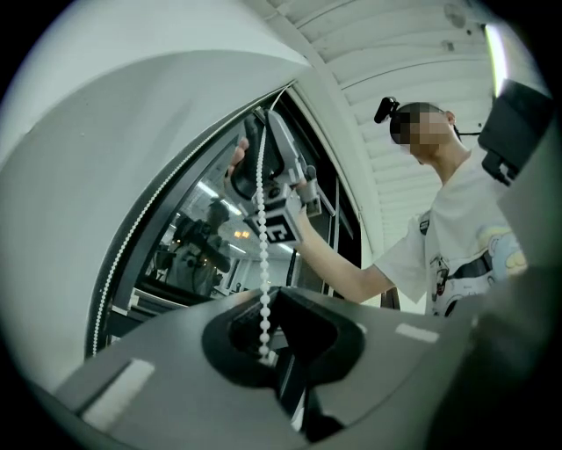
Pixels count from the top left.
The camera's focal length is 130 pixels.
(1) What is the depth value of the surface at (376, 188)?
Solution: 1557 mm
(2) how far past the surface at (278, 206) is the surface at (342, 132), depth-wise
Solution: 823 mm
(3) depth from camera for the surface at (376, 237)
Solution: 2201 mm
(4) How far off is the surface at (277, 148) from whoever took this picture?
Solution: 165 mm
